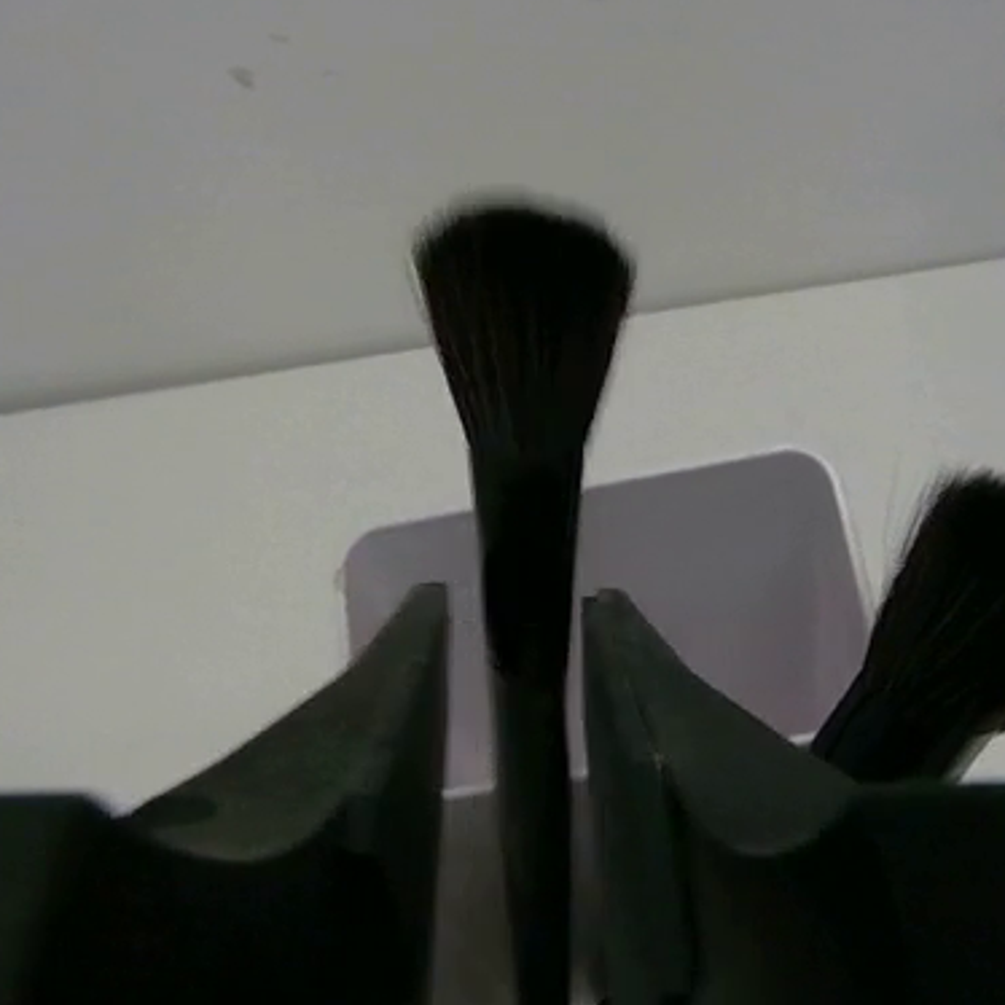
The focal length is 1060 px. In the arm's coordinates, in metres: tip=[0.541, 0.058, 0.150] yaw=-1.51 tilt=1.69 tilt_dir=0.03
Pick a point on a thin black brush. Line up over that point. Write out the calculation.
Thin black brush: pixel (519, 506)
Going straight down, the gripper lands at: (518, 617)
Gap right in the picture ≈ 0.006 m
Gap up in the picture ≈ 0.001 m
Picture right, in the arm's axes = (cos(yaw), sin(yaw)) = (cos(-1.51), sin(-1.51)) = (0.061, -0.998)
Picture up, in the arm's axes = (-sin(yaw), cos(yaw)) = (0.998, 0.061)
Move = gap right × picture right + gap up × picture up = 0.006 × (0.061, -0.998) + 0.001 × (0.998, 0.061) = (0.001, -0.006) m
New position = tip + move = (0.541, 0.058) + (0.001, -0.006) = (0.542, 0.052) m
Distance to move = √(0.001² + (-0.006)²) = 0.006 m
Lined up to begin with (within 0.02 m)? 0.006 < 0.02, so yes
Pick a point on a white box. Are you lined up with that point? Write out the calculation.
White box: pixel (721, 546)
Going straight down, the gripper lands at: (518, 617)
Gap right in the picture ≈ 0.031 m
Gap up in the picture ≈ 0.044 m
Picture right, in the arm's axes = (cos(yaw), sin(yaw)) = (cos(-1.51), sin(-1.51)) = (0.061, -0.998)
Picture up, in the arm's axes = (-sin(yaw), cos(yaw)) = (0.998, 0.061)
Move = gap right × picture right + gap up × picture up = 0.031 × (0.061, -0.998) + 0.044 × (0.998, 0.061) = (0.046, -0.028) m
New position = tip + move = (0.541, 0.058) + (0.046, -0.028) = (0.587, 0.030) m
Distance to move = √(0.046² + (-0.028)²) = 0.054 m
Lined up (within 0.02 m)? 0.054 ≥ 0.02, so no
